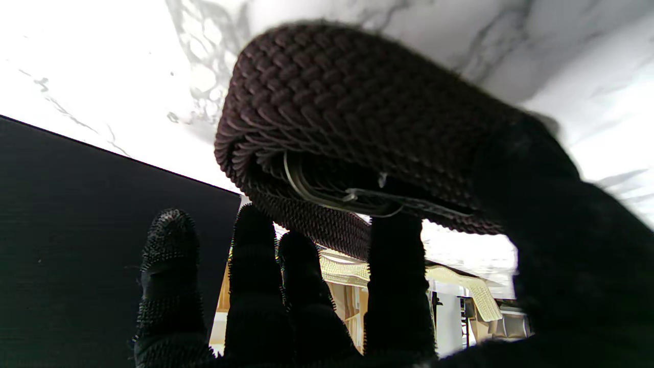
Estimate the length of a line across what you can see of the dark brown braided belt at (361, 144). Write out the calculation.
True span ~ 7.6 cm
Edge pixels: (228, 94), (470, 185)
Span in pixels = sqrt((470 - 228)**2 + (185 - 94)**2) = 259 px
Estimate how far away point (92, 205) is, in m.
0.15
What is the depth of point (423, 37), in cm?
7.5
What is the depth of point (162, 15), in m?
0.08
